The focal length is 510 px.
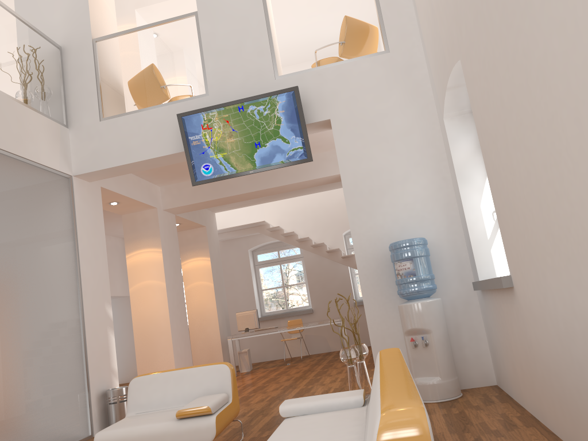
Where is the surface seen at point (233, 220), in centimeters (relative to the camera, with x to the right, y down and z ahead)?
(-146, -1, 1239)

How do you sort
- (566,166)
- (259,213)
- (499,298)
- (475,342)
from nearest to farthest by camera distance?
(566,166), (499,298), (475,342), (259,213)

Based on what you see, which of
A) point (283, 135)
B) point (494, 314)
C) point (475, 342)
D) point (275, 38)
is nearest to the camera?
point (494, 314)

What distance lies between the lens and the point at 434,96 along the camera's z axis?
17.6ft

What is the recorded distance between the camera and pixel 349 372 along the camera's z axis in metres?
5.19

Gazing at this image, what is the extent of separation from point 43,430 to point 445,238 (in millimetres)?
4350

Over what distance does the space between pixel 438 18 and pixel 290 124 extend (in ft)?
6.11

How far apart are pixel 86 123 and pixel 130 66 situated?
2.86 ft

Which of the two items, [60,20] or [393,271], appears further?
[60,20]

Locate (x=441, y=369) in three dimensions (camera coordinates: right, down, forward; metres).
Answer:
(1.33, 1.34, 4.59)

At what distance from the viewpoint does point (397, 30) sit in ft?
18.4

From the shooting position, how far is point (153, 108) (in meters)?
6.05

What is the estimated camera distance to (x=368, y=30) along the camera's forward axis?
5693 millimetres

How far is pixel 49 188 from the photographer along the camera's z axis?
18.6ft

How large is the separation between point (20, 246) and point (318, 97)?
345 cm

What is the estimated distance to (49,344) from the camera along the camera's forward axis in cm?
518

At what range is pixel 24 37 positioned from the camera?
5.73 m

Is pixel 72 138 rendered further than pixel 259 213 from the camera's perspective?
No

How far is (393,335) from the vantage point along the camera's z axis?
5.14 metres

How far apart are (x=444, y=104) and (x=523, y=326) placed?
7.61 feet

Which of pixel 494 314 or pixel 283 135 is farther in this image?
pixel 283 135

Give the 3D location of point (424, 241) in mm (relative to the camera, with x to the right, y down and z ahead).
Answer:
(1241, 200, 4860)

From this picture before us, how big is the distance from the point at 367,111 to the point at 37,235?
3735 mm
